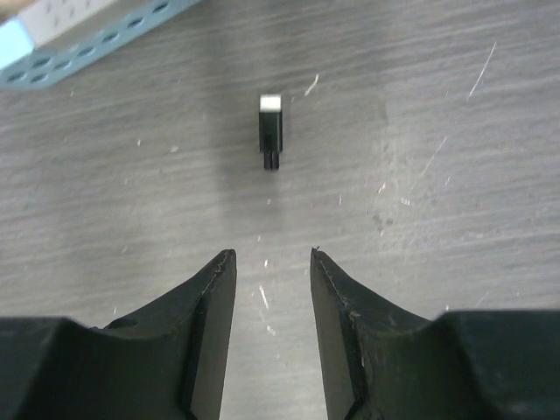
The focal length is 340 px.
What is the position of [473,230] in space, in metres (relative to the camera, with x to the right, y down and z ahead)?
(0.123, 0.010, 0.212)

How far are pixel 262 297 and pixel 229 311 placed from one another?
0.355 feet

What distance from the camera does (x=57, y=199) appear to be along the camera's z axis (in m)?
0.217

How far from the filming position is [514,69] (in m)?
0.184

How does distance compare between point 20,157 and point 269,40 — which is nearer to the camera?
point 269,40

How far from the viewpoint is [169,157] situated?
8.12 inches

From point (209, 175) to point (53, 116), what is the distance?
0.322 feet

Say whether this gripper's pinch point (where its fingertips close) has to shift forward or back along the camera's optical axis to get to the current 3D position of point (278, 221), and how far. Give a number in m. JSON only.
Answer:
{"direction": "forward", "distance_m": 0.066}

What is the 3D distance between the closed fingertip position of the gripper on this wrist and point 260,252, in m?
0.073

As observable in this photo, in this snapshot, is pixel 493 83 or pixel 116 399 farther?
pixel 493 83

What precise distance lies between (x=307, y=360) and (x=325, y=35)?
8.27 inches

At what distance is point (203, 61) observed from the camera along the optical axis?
19.0 cm

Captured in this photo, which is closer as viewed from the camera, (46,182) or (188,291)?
(188,291)

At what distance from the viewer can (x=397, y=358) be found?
0.155 feet

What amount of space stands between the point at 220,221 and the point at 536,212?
0.194 meters

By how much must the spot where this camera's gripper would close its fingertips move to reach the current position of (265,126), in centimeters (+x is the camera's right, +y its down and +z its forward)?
(-0.3, -6.6, 3.9)

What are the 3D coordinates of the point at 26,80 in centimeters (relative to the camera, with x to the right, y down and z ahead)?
(-12.3, -6.6, 16.8)

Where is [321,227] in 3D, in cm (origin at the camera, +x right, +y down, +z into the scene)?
(2.9, 0.9, 21.5)

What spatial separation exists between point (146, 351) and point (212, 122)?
0.551 ft

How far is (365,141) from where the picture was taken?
199mm

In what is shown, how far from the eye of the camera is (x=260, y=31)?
0.605 feet

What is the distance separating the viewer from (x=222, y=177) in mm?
209

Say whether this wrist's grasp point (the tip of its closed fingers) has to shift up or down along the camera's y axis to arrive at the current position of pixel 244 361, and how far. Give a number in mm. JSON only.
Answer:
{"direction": "down", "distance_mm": 89}

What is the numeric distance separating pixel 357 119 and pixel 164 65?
4.44 inches

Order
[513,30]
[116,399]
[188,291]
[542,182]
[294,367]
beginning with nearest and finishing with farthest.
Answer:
[116,399] → [188,291] → [513,30] → [542,182] → [294,367]

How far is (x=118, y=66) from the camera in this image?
0.192m

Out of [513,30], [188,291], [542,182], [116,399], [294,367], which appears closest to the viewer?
[116,399]
